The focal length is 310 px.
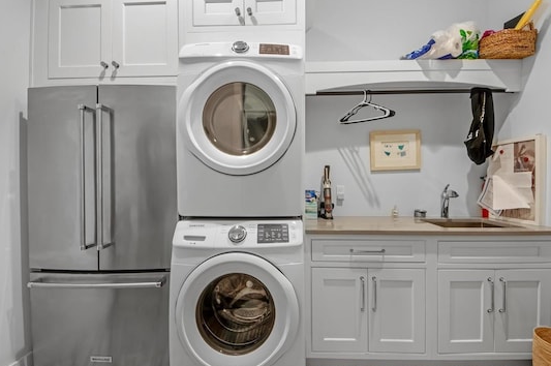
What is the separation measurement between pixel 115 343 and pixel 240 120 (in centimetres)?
149

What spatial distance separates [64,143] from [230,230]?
1130mm

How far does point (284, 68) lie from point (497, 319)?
200cm

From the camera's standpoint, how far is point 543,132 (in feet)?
6.60

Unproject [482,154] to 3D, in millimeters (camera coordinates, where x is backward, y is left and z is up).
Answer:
(-2235, -1522, 210)

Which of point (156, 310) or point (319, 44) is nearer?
point (156, 310)

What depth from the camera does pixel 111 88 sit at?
184 cm

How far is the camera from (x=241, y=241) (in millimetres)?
1547

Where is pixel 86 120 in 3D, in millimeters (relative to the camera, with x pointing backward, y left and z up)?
(-1796, 1065, 354)

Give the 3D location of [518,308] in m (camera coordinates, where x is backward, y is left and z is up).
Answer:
(-1.90, -1.52, -0.78)

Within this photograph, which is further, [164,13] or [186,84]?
[164,13]

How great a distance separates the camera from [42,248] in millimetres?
1885

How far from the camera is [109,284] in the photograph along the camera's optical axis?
1829 millimetres

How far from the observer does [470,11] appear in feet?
8.33

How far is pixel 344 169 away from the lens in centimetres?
260

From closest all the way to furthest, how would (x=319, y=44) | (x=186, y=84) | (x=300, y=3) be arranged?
(x=186, y=84)
(x=300, y=3)
(x=319, y=44)

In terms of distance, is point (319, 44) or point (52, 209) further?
point (319, 44)

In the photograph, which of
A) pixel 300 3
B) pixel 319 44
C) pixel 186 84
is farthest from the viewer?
pixel 319 44

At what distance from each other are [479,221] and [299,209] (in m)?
1.65

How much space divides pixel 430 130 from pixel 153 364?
259 centimetres

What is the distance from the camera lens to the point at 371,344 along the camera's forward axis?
77.0 inches

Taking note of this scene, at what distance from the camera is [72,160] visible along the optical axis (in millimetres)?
1854

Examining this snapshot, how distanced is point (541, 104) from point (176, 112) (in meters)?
2.35
